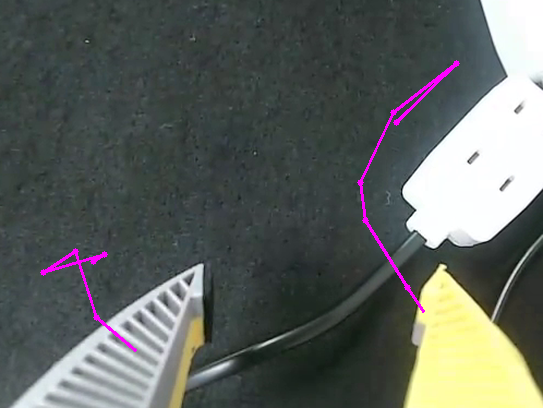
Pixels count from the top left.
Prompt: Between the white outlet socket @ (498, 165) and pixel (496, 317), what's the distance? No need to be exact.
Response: 5 cm

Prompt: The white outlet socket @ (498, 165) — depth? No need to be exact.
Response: 15 cm

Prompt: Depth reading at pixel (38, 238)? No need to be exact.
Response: 16 cm

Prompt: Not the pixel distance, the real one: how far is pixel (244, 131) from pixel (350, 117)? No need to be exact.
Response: 4 cm

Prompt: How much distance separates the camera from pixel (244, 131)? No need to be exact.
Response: 17 cm

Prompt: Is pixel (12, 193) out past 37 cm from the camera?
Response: No

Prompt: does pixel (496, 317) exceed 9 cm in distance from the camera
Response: Yes

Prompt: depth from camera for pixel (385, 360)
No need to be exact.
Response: 16 cm

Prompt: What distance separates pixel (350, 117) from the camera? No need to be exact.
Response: 18 cm

